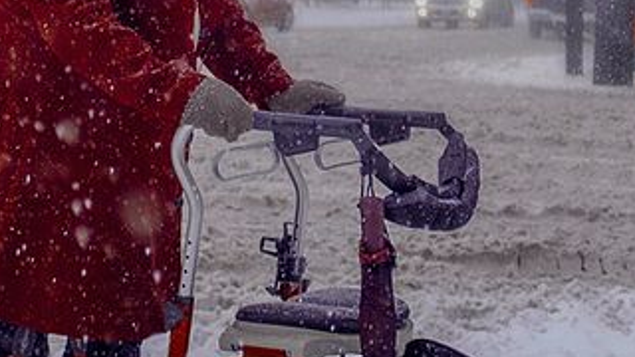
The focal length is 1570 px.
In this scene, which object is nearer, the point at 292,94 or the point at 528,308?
the point at 292,94

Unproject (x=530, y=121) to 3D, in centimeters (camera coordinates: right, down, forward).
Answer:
(177, -47, 1318)

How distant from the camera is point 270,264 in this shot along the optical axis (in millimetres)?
6504

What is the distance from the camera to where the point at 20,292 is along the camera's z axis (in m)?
2.94

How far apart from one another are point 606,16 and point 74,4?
51.6ft

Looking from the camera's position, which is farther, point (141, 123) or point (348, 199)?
point (348, 199)

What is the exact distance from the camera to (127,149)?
297cm

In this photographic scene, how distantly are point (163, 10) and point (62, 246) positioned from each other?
489mm

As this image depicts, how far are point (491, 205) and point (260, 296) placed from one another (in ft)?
9.36

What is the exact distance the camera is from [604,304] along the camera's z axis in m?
5.55

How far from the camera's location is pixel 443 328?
5269mm

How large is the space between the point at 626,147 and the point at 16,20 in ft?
29.2

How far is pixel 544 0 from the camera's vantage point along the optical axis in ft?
98.0

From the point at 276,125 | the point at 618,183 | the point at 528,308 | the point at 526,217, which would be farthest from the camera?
the point at 618,183

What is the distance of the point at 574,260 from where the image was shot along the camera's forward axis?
6765 millimetres

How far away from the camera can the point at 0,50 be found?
9.84 ft

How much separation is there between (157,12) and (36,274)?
0.55 meters

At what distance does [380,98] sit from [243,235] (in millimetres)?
8074

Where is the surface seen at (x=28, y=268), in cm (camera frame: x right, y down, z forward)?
(-55, 17, 294)

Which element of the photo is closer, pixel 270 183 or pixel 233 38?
pixel 233 38

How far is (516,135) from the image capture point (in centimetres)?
1205

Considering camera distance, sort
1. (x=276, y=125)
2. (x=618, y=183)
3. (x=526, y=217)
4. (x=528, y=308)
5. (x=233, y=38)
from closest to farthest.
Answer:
1. (x=276, y=125)
2. (x=233, y=38)
3. (x=528, y=308)
4. (x=526, y=217)
5. (x=618, y=183)

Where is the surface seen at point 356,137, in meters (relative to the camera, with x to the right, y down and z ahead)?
(0.07, -0.07, 2.68)
